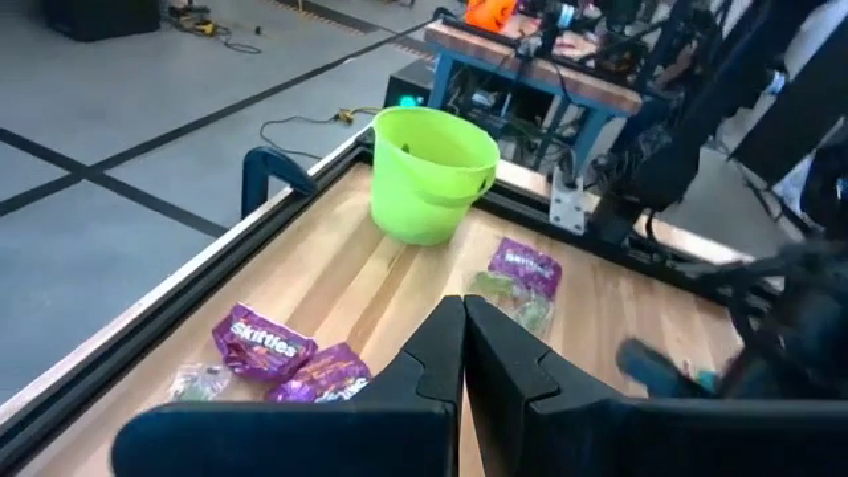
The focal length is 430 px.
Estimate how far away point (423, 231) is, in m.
0.489
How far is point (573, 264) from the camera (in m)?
0.559
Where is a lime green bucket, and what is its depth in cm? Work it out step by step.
Pixel: (431, 174)
Endpoints: (372, 158), (480, 196)
Size in pixels = √((480 − 372)² + (196 − 158)²) = 114 px
True size ≈ 12.4 cm
Distance from the camera = focal length × true size / size in pixels = 430 × 12.4 / 114 = 46.8 cm
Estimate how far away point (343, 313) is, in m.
0.401
